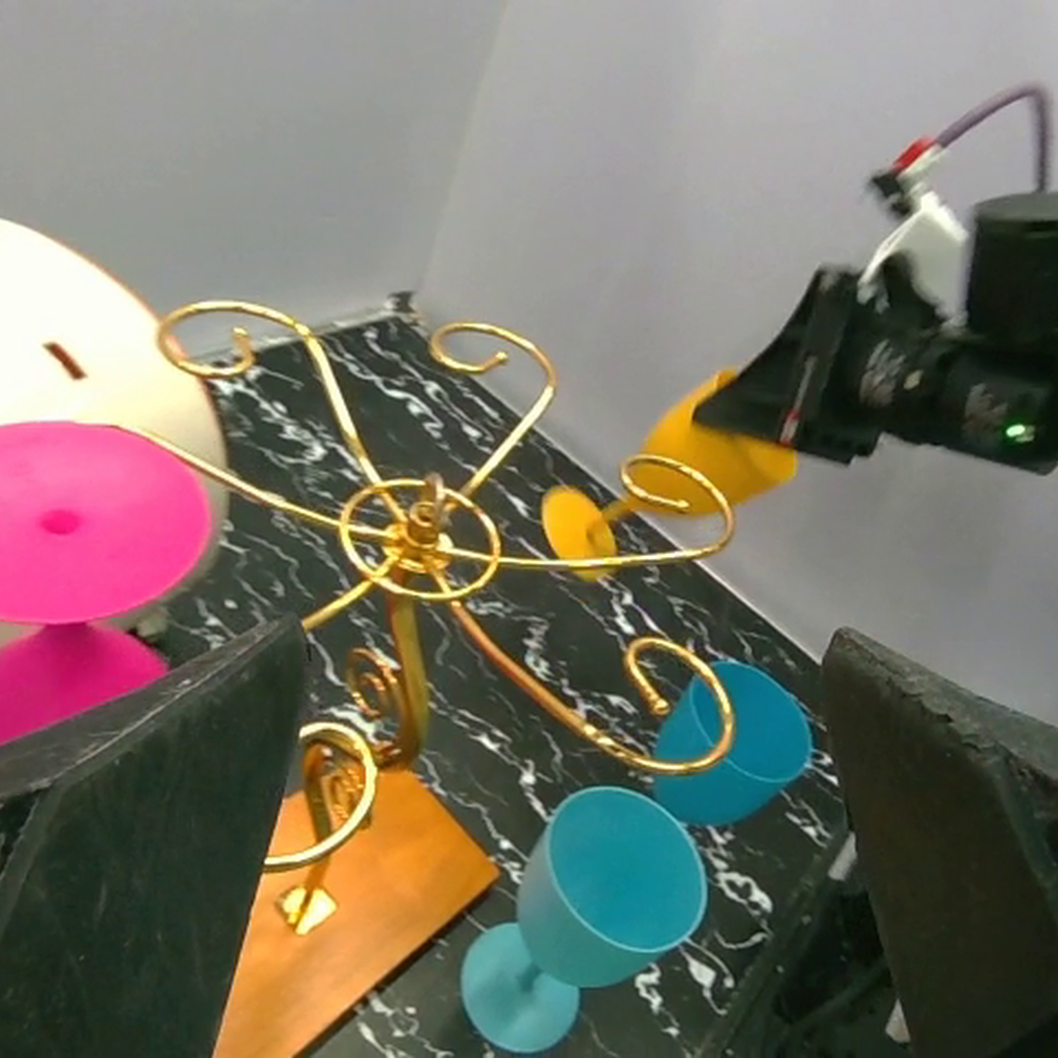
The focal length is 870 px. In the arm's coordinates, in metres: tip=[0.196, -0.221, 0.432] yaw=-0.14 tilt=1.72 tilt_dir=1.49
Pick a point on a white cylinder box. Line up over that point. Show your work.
White cylinder box: pixel (5, 329)
Going straight down, the gripper lands: below the image
Gap right in the image ≈ -0.218 m
Gap up in the image ≈ 0.265 m
Image right, in the arm's axes = (cos(yaw), sin(yaw)) = (cos(-0.14), sin(-0.14)) = (0.990, -0.140)
Image up, in the arm's axes = (-sin(yaw), cos(yaw)) = (0.140, 0.990)
Move = gap right * image right + gap up * image up = -0.218 * (0.990, -0.140) + 0.265 * (0.140, 0.990) = (-0.179, 0.293) m
New position = tip + move = (0.196, -0.221) + (-0.179, 0.293) = (0.017, 0.072) m
Length of the move = sqrt((-0.179)^2 + 0.293^2) = 0.343 m
Lined up to begin with (within 0.02 m)? 0.343 >= 0.02, so no
